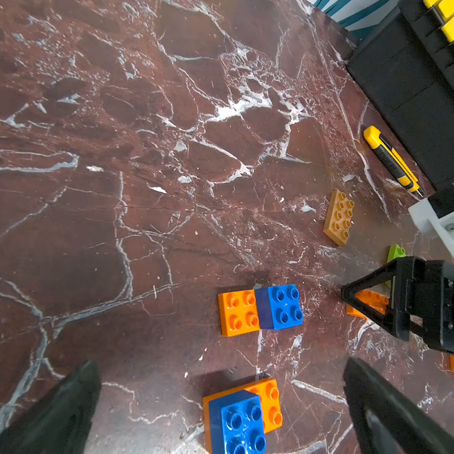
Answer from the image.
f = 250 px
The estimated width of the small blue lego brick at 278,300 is 4cm.
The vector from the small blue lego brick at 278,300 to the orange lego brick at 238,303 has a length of 3cm.
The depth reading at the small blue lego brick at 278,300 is 20cm.
